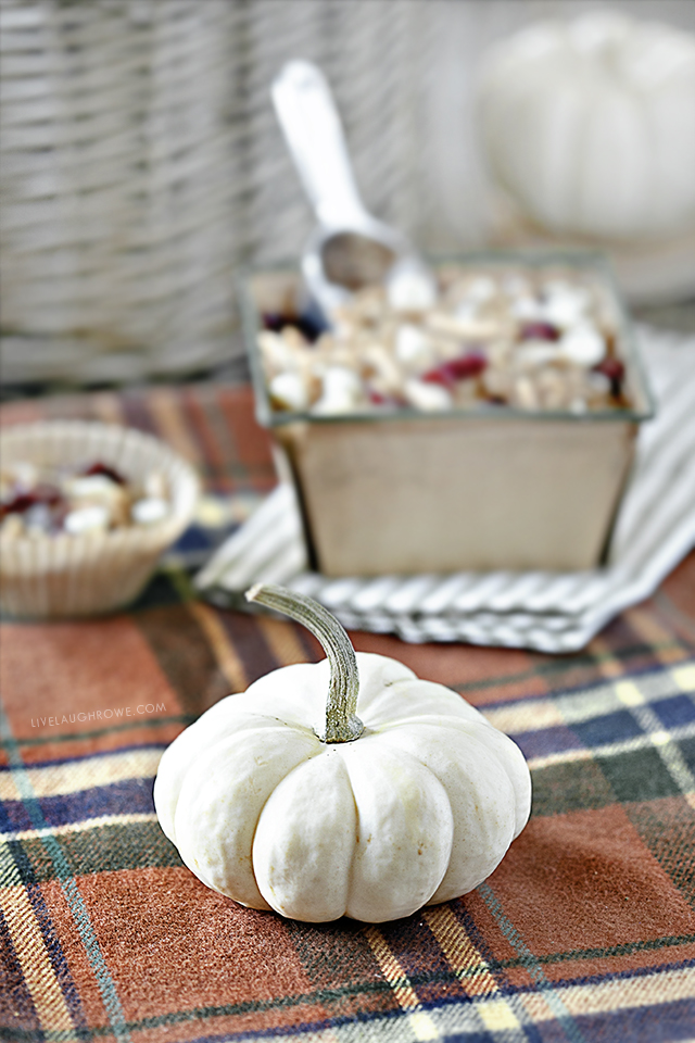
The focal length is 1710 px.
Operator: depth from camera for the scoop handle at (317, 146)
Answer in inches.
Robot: 21.6
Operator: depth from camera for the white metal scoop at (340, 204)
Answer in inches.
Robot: 21.9
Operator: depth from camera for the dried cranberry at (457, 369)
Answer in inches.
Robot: 20.2
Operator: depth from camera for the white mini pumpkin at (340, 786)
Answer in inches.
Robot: 14.5
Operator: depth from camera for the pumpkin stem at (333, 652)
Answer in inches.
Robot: 14.9
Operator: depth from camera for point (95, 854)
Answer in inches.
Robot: 16.2
